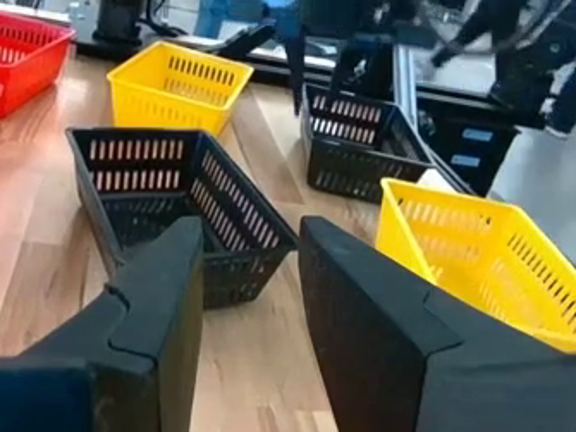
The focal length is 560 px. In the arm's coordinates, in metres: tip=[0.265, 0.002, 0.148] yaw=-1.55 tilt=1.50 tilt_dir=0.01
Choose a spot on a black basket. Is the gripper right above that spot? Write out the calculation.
Black basket: at (159, 176)
Spot straight below the gripper: below the picture
Error right in the picture ~ -0.020 m
Error up in the picture ~ 0.313 m
Picture right, in the arm's axes = (cos(yaw), sin(yaw)) = (cos(-1.55), sin(-1.55)) = (0.021, -1.000)
Picture up, in the arm's axes = (-sin(yaw), cos(yaw)) = (1.000, 0.021)
Move = error right * picture right + error up * picture up = -0.020 * (0.021, -1.000) + 0.313 * (1.000, 0.021) = (0.313, 0.027) m
Target = tip + move = (0.265, 0.002) + (0.313, 0.027) = (0.578, 0.029) m
Distance to move = sqrt(0.313**2 + 0.027**2) = 0.314 m
Lined up (within 0.02 m)? 0.314 >= 0.02, so no
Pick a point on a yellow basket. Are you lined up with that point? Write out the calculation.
Yellow basket: at (468, 243)
Spot straight below the gripper: below the picture
Error right in the picture ~ 0.227 m
Error up in the picture ~ 0.273 m
Picture right, in the arm's axes = (cos(yaw), sin(yaw)) = (cos(-1.55), sin(-1.55)) = (0.021, -1.000)
Picture up, in the arm's axes = (-sin(yaw), cos(yaw)) = (1.000, 0.021)
Move = error right * picture right + error up * picture up = 0.227 * (0.021, -1.000) + 0.273 * (1.000, 0.021) = (0.278, -0.221) m
Target = tip + move = (0.265, 0.002) + (0.278, -0.221) = (0.543, -0.219) m
Distance to move = sqrt(0.278**2 + (-0.221)**2) = 0.355 m
Lined up (within 0.02 m)? 0.355 >= 0.02, so no
